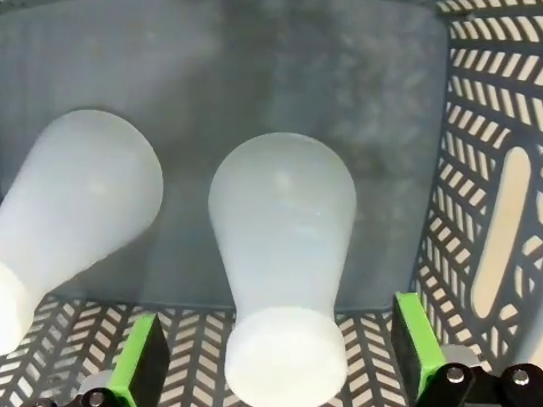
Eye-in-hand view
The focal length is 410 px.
the spot at <398, 17> camera depth: 20.6 cm
3D dist the spot at <380, 316> to the spot at <118, 137>: 20.7 cm
direct distance the spot at <450, 54>–the spot at <257, 234>: 15.1 cm
